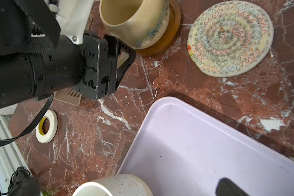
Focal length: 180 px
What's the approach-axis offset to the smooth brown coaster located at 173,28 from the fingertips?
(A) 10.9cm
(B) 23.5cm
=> (B)
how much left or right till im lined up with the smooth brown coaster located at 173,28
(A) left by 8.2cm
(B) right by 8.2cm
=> (B)
